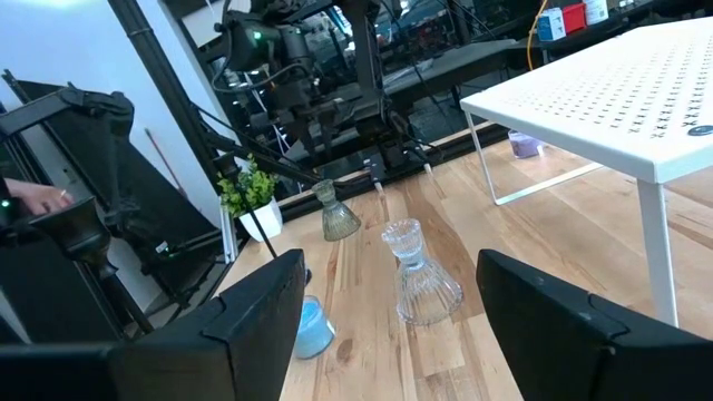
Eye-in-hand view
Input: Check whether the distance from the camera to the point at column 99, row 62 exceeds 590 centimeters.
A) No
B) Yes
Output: A) No
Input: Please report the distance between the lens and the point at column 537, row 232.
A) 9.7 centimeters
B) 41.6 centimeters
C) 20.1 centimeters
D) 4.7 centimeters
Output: B) 41.6 centimeters
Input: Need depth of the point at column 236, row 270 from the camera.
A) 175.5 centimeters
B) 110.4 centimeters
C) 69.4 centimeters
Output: C) 69.4 centimeters
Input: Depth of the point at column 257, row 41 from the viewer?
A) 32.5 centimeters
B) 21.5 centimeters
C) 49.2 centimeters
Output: C) 49.2 centimeters
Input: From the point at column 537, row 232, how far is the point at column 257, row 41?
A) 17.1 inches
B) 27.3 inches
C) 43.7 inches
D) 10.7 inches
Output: A) 17.1 inches
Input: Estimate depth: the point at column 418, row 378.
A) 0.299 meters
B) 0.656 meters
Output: A) 0.299 meters
